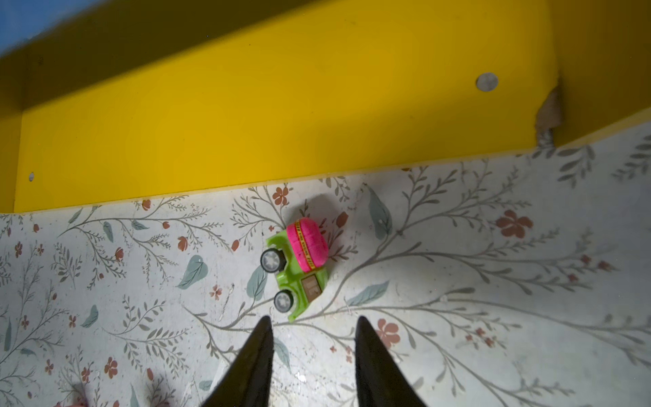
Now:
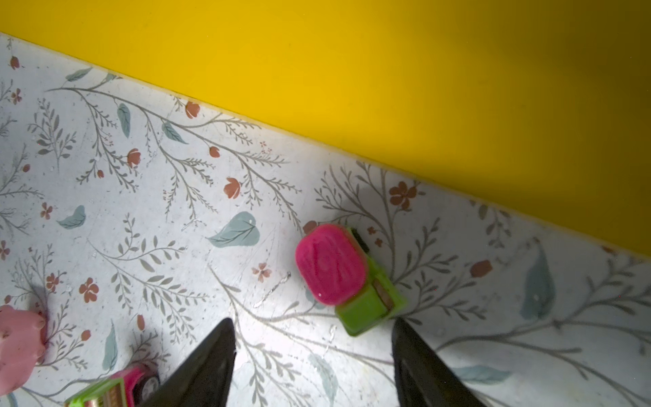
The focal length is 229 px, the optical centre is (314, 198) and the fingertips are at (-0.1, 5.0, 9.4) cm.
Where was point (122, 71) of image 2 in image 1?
[99, 200]
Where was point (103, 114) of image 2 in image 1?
[95, 234]
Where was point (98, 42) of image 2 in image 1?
[82, 189]
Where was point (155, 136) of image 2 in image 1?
[128, 233]
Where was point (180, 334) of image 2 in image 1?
[177, 369]
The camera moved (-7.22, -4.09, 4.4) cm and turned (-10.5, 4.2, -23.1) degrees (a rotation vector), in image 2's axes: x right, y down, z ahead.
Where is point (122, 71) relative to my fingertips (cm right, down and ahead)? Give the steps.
Same point in image 1: (99, 200)
Lens distortion: small
Corrected for the turn = (99, 200) rotated by (10.5, -4.2, 23.1) degrees = (80, 57)
Disparity in x = 80 − 122 = -42 px
Pixels from centre = 80 − 314 = -234 px
Depth = (focal length × move right − pixels from centre × move ahead) / disparity = (229 × (-7.22) − (-234) × 4.4) / (-42) = (-1653.38 − (-1029.6)) / (-42) = -623.78 / (-42) = 14.9 cm
Right of the camera ≈ -12.5 cm
Down from the camera ≈ -7.8 cm
Offset = (right, down, depth) − fingertips = (-12.5, -7.8, 14.9) − (-0.1, 5.0, 9.4) = (-12.4, -12.8, 5.5) cm
Between the fingers? no
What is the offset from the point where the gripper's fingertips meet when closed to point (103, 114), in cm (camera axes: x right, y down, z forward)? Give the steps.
Same point in image 1: (95, 234)
Lens distortion: small
Corrected for the turn = (95, 234) rotated by (10.5, -4.2, 23.1) degrees = (67, 93)
Disparity in x = 67 − 103 = -36 px
Pixels from centre = 67 − 314 = -247 px
Depth = (focal length × move right − pixels from centre × move ahead) / disparity = (229 × (-7.22) − (-247) × 4.4) / (-36) = (-1653.38 − (-1086.8)) / (-36) = -566.58 / (-36) = 15.7 cm
Right of the camera ≈ -14.5 cm
Down from the camera ≈ -5.4 cm
Offset = (right, down, depth) − fingertips = (-14.5, -5.4, 15.7) − (-0.1, 5.0, 9.4) = (-14.4, -10.4, 6.3) cm
Between the fingers? no
